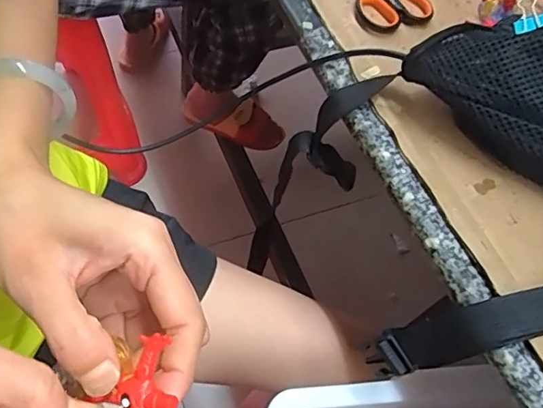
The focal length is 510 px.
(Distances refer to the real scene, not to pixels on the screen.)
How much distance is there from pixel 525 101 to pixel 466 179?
0.06 metres

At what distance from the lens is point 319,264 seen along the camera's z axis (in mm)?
1302

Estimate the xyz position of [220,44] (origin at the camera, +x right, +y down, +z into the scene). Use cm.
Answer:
(-9.4, -28.2, 89.9)

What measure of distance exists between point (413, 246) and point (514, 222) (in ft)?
2.85

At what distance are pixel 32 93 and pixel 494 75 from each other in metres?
0.30

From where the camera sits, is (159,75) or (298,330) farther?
(159,75)

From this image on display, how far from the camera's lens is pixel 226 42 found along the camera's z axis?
2.896 feet

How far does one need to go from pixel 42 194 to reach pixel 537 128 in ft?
1.02

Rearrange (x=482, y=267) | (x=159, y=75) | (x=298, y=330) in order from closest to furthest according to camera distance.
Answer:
(x=482, y=267) → (x=298, y=330) → (x=159, y=75)

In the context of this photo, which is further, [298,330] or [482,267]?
[298,330]

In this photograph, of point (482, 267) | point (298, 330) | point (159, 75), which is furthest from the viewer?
point (159, 75)

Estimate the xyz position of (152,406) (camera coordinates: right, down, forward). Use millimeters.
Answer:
(-44, 73, 185)

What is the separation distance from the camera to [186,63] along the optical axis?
133.6 cm

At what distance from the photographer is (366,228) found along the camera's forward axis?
4.190 feet

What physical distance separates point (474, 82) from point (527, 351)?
0.18 m

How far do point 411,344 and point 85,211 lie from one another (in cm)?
26.2

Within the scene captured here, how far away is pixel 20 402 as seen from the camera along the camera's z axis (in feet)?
0.54

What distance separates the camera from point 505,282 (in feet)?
1.14

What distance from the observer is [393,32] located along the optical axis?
0.47m

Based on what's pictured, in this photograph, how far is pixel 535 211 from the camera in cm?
38.1

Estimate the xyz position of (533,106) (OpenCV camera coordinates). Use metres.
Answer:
(0.169, -0.064, 0.355)

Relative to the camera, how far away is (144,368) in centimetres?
19.0

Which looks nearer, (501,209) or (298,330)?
(501,209)
